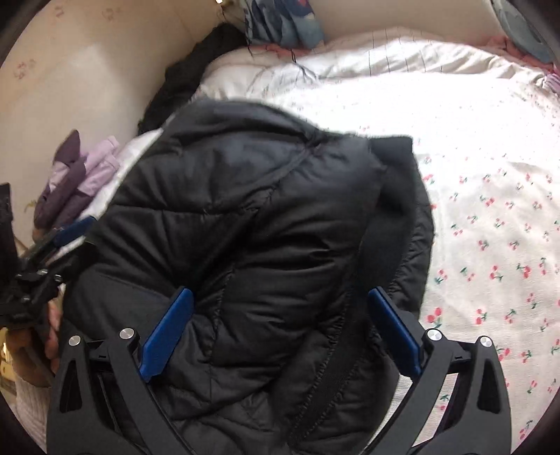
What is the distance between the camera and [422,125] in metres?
0.25

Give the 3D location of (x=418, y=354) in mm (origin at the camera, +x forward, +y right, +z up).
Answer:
(58, 53, -48)

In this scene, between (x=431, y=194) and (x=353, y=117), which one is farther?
(x=353, y=117)

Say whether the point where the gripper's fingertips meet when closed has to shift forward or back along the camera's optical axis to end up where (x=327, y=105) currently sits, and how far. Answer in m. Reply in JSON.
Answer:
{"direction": "forward", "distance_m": 0.269}

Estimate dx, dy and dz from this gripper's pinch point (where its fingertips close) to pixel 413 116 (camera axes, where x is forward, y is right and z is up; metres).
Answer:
(0.136, 0.218, 0.219)

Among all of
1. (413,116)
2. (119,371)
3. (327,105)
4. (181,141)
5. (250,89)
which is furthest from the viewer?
(250,89)

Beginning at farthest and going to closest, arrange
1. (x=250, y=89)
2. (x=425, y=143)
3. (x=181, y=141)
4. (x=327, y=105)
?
1. (x=250, y=89)
2. (x=327, y=105)
3. (x=425, y=143)
4. (x=181, y=141)

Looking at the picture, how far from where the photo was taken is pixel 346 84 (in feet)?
1.43

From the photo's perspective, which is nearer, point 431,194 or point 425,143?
point 431,194

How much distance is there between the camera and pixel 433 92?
28.2 centimetres

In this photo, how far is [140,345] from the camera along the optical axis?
0.191ft

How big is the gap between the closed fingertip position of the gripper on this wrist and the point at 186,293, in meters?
0.06

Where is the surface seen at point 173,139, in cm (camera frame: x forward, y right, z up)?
(15.6, -8.9, 7.6)

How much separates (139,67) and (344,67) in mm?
956

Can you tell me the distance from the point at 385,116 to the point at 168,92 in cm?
79.0

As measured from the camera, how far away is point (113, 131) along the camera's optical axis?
0.66m

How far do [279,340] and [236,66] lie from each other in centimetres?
91.1

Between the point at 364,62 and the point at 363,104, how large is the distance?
0.894ft

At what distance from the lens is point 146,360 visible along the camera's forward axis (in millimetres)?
55

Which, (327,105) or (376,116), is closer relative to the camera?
(376,116)

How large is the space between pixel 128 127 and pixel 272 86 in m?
0.67

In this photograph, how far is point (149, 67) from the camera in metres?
0.71

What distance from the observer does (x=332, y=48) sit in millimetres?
600

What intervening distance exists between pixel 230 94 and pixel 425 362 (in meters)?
0.82

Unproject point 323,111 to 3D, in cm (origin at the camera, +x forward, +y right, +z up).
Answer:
(38.6, 9.3, 23.8)

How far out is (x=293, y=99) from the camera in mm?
489

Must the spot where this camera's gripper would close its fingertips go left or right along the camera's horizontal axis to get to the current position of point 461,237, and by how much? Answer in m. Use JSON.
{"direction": "right", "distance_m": 0.168}
